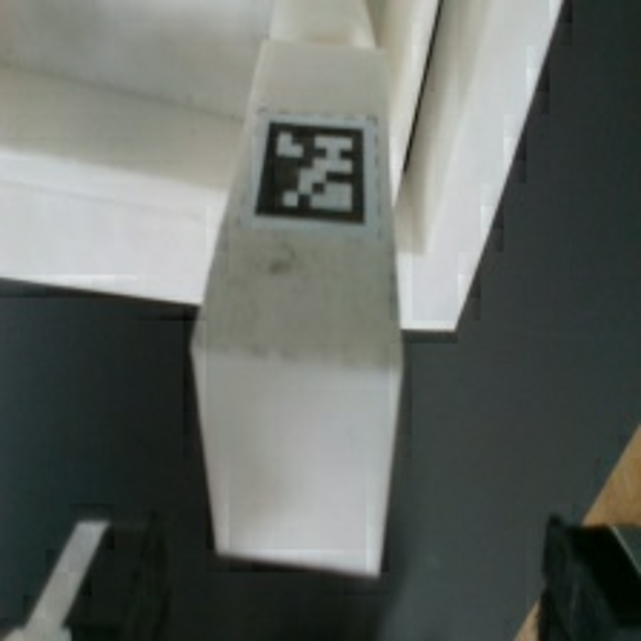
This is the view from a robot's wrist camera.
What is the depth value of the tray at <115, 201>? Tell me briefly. The tray at <115, 201> sits 13.2 centimetres from the camera.
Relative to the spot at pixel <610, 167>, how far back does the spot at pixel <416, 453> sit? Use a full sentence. The spot at pixel <416, 453> is more remote from the camera than the spot at pixel <610, 167> by 6.0 centimetres.
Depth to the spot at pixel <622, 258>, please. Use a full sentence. The estimated depth of the spot at pixel <622, 258> from the camera is 20.3 centimetres.
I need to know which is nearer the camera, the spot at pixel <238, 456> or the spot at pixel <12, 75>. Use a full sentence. From the camera's viewpoint, the closer of the spot at pixel <238, 456> and the spot at pixel <12, 75> is the spot at pixel <238, 456>.
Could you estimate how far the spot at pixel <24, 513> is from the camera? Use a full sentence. In camera coordinates, the spot at pixel <24, 513> has a depth of 22.8 centimetres.
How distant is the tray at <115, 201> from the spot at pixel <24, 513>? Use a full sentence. The vector from the spot at pixel <24, 513> to the tray at <115, 201> has a length of 15.1 centimetres.
